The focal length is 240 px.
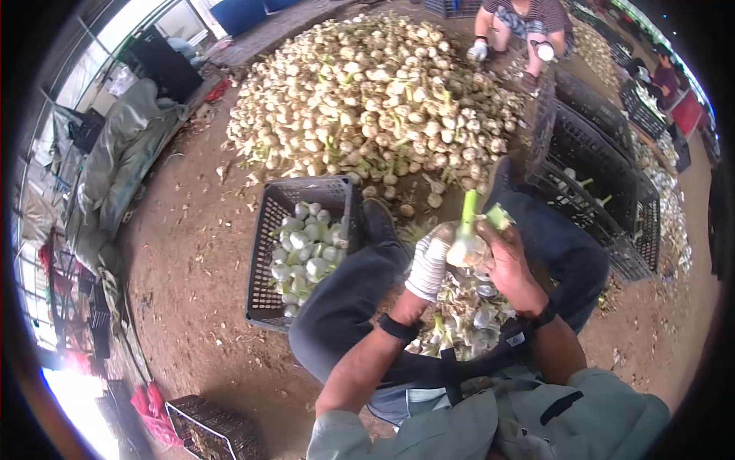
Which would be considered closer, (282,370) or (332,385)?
(332,385)

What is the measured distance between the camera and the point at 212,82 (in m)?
1.313

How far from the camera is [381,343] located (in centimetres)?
31.9

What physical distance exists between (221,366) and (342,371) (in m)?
0.862

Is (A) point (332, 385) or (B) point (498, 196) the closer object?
(A) point (332, 385)

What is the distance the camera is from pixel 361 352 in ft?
1.038

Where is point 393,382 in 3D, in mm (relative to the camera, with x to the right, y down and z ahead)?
(44, 308, 373)

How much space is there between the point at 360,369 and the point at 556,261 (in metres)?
0.523

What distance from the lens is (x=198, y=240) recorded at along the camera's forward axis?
962 mm

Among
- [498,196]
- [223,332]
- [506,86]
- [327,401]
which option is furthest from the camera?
[506,86]

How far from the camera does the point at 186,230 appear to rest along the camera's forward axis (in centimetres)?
101.6

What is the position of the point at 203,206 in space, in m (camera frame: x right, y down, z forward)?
(-0.909, -0.084, 1.046)

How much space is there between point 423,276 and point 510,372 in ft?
1.032

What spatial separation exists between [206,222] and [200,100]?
1.117m

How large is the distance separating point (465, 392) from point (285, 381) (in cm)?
68.7

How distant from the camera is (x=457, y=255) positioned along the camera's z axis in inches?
12.28

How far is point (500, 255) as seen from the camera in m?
0.296

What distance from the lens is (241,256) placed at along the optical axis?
0.886 meters

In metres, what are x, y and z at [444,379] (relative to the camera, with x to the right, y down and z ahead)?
(0.142, 0.301, 0.361)

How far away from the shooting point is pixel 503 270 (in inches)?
11.74

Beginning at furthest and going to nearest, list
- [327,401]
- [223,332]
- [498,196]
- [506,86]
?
[506,86]
[223,332]
[498,196]
[327,401]

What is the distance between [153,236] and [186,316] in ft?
2.267

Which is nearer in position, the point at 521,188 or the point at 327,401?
the point at 327,401
